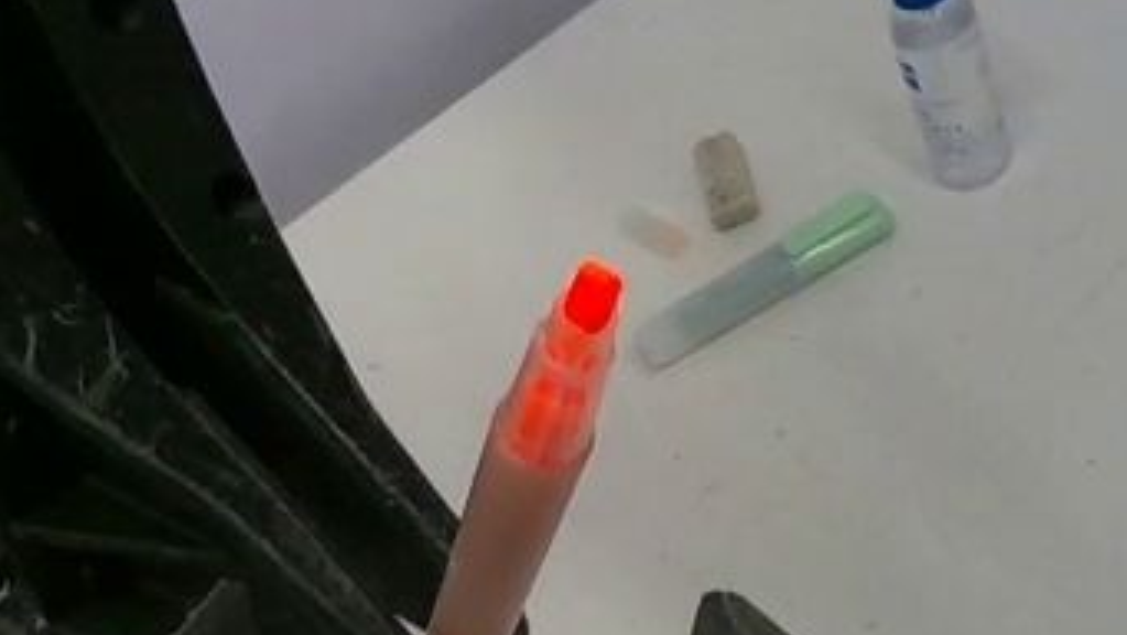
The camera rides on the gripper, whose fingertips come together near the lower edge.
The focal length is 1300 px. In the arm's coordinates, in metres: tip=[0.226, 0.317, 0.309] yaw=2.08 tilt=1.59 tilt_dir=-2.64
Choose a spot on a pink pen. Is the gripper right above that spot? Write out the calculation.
Pink pen: at (543, 428)
Spot straight below the gripper: (472, 623)
Offset right in the image ≈ 0.021 m
Offset up in the image ≈ -0.001 m
Image right, in the arm's axes = (cos(yaw), sin(yaw)) = (cos(2.08), sin(2.08)) = (-0.487, 0.873)
Image up, in the arm's axes = (-sin(yaw), cos(yaw)) = (-0.873, -0.487)
Move = offset right × image right + offset up × image up = 0.021 × (-0.487, 0.873) + (-0.001) × (-0.873, -0.487) = (-0.009, 0.019) m
New position = tip + move = (0.226, 0.317) + (-0.009, 0.019) = (0.217, 0.336) m
Distance to move = √((-0.009)² + 0.019²) = 0.021 m
Lined up (within 0.02 m)? 0.021 ≥ 0.02, so no
